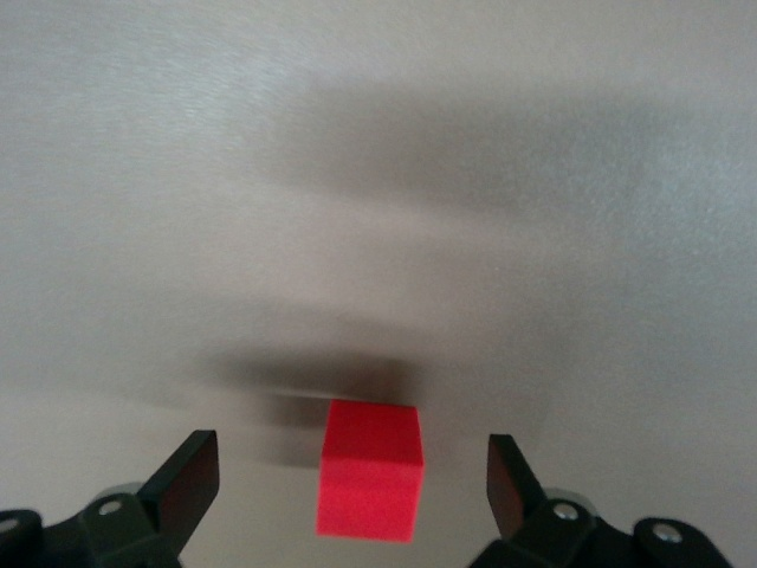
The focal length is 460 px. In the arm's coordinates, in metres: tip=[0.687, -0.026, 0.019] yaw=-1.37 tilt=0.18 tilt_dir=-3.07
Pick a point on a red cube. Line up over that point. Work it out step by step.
Red cube: at (373, 483)
Where the gripper would land: (353, 462)
Offset right in the image ≈ 0.008 m
Offset up in the image ≈ 0.001 m
Image right, in the arm's axes = (cos(yaw), sin(yaw)) = (cos(-1.37), sin(-1.37)) = (0.199, -0.980)
Image up, in the arm's axes = (-sin(yaw), cos(yaw)) = (0.980, 0.199)
Move = offset right * image right + offset up * image up = 0.008 * (0.199, -0.980) + 0.001 * (0.980, 0.199) = (0.003, -0.008) m
Goal = tip + move = (0.687, -0.026) + (0.003, -0.008) = (0.690, -0.034) m
Length of the move = sqrt(0.003^2 + (-0.008)^2) = 0.009 m
Lined up already (within 0.02 m)? 0.009 < 0.02, so yes
